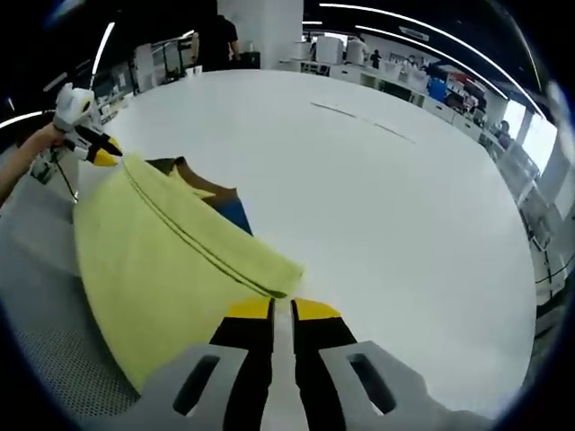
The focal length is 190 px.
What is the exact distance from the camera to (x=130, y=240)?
156 millimetres

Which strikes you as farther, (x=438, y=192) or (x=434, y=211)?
(x=438, y=192)

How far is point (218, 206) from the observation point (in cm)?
19.0

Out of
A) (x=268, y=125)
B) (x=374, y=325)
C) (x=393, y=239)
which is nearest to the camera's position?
(x=374, y=325)

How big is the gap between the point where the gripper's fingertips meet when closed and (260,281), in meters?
0.030

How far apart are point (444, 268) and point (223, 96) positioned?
69.2 centimetres

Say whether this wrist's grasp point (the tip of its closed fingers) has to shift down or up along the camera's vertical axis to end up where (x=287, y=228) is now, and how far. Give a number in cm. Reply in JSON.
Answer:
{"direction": "up", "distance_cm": 4.3}

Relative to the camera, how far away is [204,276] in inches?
5.52

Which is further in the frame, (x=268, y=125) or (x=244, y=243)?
(x=268, y=125)

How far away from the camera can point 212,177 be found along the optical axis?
0.757 ft

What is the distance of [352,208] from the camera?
0.199m

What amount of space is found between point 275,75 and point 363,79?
5.361 ft

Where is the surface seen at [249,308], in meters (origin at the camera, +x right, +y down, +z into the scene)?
(-0.018, 0.048, 0.090)

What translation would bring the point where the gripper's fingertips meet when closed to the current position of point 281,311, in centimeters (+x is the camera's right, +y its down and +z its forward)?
(-1.3, 1.5, 0.1)

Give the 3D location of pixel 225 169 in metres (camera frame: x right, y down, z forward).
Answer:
(-0.078, -0.062, 0.242)

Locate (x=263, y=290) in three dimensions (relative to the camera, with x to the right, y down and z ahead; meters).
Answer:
(-0.015, 0.056, 0.134)

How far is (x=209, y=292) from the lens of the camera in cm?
13.1

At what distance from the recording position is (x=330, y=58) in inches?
66.77

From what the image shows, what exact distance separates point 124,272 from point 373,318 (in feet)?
0.745

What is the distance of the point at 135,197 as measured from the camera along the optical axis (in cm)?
20.0

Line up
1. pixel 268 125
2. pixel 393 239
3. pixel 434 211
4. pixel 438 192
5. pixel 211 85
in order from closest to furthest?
pixel 393 239 → pixel 434 211 → pixel 438 192 → pixel 268 125 → pixel 211 85

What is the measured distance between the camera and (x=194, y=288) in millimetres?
132

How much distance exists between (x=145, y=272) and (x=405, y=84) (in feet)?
8.214

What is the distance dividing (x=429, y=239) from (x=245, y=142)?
0.298 meters

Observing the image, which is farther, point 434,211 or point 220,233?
point 434,211

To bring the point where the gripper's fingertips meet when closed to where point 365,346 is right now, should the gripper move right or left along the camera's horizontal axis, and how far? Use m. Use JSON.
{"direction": "right", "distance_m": 0.020}

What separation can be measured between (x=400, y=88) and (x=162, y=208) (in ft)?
10.764
